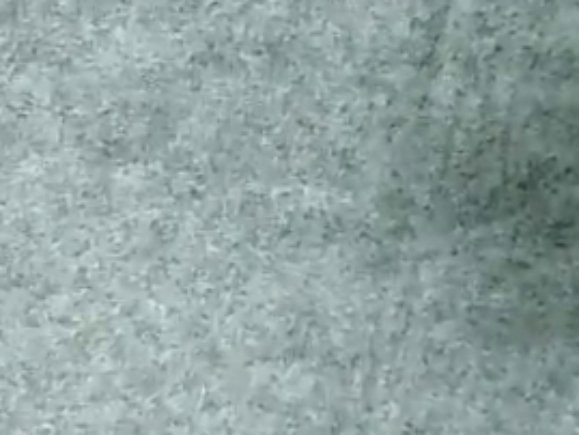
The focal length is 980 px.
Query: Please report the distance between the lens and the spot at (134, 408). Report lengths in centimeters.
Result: 20
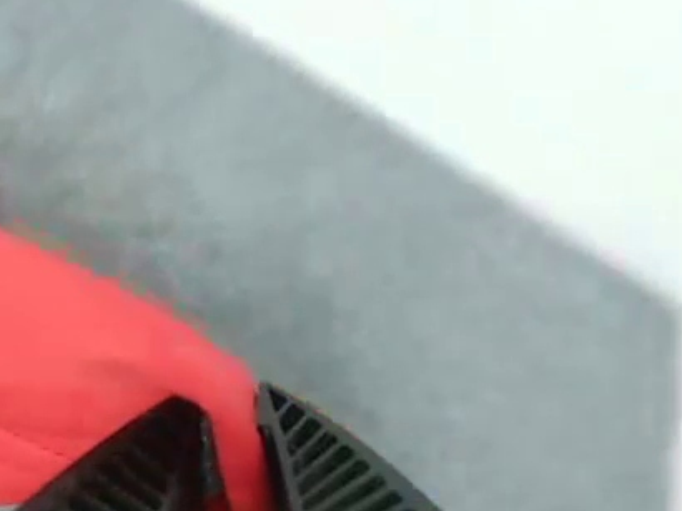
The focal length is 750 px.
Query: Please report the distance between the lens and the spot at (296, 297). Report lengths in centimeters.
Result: 45
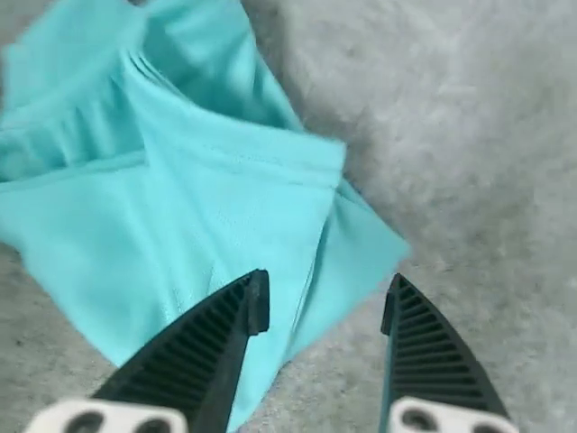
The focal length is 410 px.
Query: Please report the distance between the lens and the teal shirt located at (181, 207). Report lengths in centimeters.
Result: 19
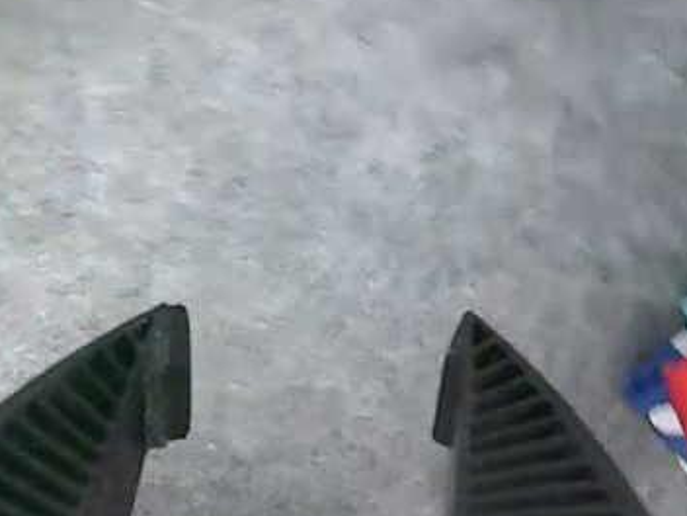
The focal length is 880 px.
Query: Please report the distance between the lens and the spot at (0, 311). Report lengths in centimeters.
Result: 24
